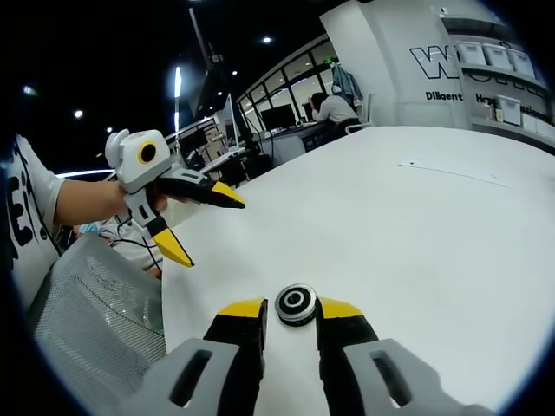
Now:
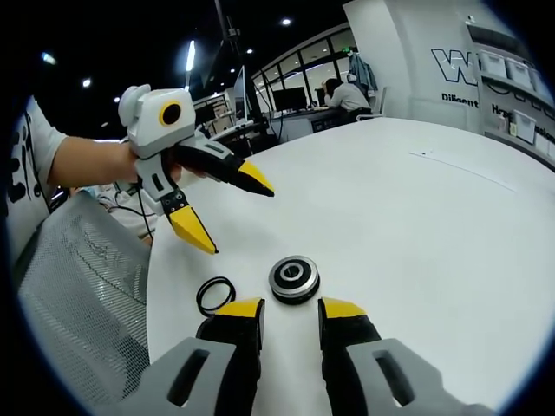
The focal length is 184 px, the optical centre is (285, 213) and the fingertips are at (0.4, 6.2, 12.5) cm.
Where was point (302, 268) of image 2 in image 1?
[302, 295]
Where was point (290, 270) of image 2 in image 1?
[292, 298]
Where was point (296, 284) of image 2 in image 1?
[298, 310]
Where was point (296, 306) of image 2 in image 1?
[298, 327]
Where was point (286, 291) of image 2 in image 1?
[290, 316]
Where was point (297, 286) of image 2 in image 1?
[299, 311]
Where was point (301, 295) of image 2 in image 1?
[303, 318]
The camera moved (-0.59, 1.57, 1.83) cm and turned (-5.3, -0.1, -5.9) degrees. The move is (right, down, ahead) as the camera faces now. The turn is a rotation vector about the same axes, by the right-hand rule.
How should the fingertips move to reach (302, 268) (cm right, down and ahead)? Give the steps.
Same point in image 1: (302, 295)
Lens distortion: small
Corrected for the turn = (302, 295) rotated by (5.3, 0.1, 5.9) degrees = (294, 277)
Parallax in y = 277 − 268 = 9 px, too small to triangulate
Estimated depth ≈ 14.6 cm
Right of the camera = (x − centre x) × depth ÷ focal length = (302 − 285) × 14.6 ÷ 184 = 1.3 cm
Down from the camera = (y − centre y) × depth ÷ focal length = (268 − 213) × 14.6 ÷ 184 = 4.4 cm
From the fingertips = (right, down, depth) − fingertips = (1.3, 4.4, 14.6) − (0.4, 6.2, 12.5) = (0.9, -1.8, 2.1) cm
Between the fingers? no
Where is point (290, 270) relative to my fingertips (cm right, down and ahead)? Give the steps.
Same point in image 1: (292, 298)
Lens distortion: small
Corrected for the turn = (292, 298) rotated by (5.3, 0.1, 5.9) degrees = (284, 278)
Parallax in y = 278 − 270 = 8 px, too small to triangulate
Estimated depth ≈ 14.7 cm
Right of the camera ≈ 0.4 cm
Down from the camera ≈ 4.8 cm
From the fingertips = (right, down, depth) − fingertips = (0.4, 4.8, 14.7) − (0.4, 6.2, 12.5) = (0.0, -1.4, 2.2) cm
Between the fingers? no
